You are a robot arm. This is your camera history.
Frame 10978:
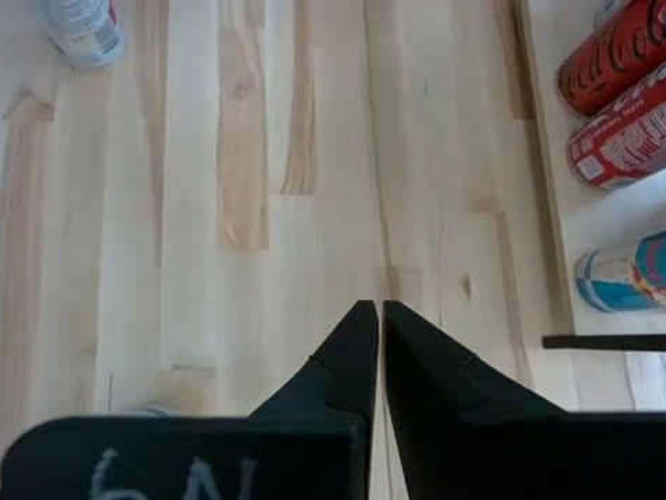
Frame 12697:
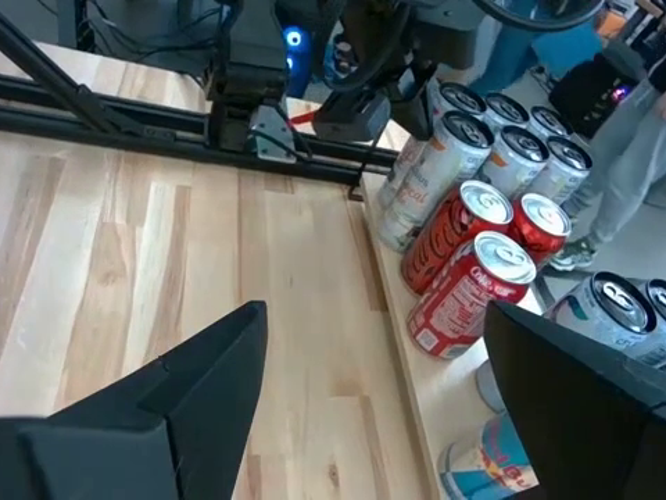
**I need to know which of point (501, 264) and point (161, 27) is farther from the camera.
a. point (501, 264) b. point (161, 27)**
b

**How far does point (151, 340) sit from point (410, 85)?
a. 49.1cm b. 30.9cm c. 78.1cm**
b

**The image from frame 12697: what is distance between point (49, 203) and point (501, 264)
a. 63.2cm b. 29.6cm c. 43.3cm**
c

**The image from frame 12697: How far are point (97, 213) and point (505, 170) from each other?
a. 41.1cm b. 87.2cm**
a

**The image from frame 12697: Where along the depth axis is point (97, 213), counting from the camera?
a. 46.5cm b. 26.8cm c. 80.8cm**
a

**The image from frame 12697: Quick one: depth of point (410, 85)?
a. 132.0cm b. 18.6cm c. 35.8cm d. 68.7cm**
c

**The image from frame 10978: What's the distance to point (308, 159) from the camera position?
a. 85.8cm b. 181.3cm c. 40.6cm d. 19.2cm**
c

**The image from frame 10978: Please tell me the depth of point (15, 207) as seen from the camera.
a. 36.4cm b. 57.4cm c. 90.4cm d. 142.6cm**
a

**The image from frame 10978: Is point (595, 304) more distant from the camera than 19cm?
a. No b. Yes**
b

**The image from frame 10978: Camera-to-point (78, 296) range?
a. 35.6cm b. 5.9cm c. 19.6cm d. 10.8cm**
a

